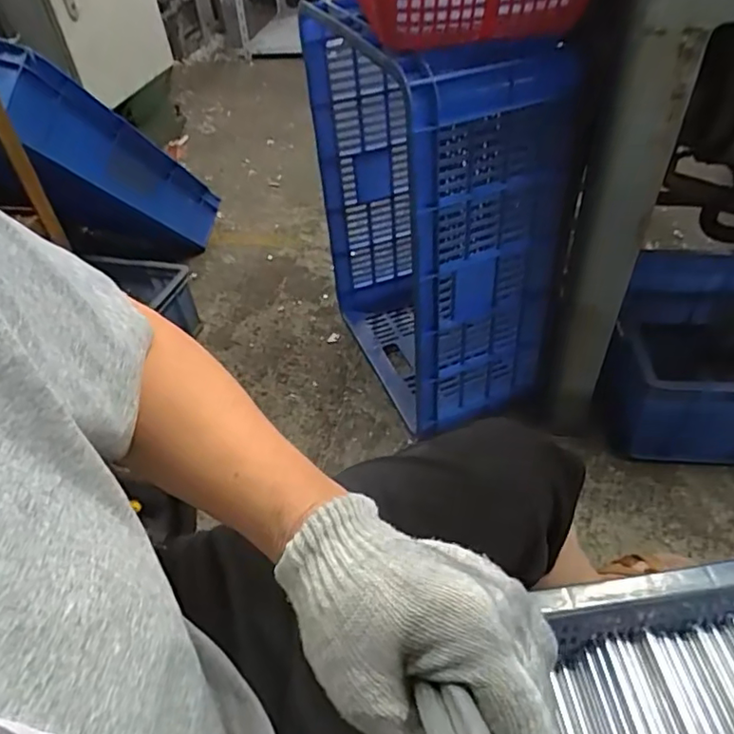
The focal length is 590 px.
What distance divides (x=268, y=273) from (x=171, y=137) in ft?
2.870

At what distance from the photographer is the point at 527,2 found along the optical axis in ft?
1.999

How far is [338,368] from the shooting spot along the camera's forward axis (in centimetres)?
119.1

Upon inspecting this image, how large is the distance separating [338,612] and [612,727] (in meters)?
0.312

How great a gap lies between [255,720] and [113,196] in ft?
3.719

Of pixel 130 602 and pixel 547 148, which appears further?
pixel 547 148

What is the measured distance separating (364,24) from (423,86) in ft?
0.605

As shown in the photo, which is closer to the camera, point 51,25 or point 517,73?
point 517,73

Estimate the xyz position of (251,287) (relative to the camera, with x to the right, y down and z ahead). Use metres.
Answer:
(-0.286, -0.197, 1.453)

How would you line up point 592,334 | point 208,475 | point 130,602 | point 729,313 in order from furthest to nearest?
point 729,313
point 592,334
point 208,475
point 130,602

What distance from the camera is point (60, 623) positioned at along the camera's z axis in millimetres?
180

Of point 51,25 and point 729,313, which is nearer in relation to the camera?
point 729,313

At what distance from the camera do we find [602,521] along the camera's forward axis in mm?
894

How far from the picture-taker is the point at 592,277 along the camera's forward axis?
0.827 meters

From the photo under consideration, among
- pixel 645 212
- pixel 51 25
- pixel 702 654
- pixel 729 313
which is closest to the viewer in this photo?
pixel 702 654

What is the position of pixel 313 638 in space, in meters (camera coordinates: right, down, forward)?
(-0.021, 0.107, 0.235)

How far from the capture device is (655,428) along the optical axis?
3.013ft

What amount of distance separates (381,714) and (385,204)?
102.4 centimetres

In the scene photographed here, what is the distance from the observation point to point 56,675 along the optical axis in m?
0.175

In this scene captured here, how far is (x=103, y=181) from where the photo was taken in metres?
1.166

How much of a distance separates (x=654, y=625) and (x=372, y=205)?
0.880 m

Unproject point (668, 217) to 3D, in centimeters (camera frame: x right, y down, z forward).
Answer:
(74.9, -37.2, 146.6)

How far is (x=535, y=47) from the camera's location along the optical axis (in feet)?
2.142
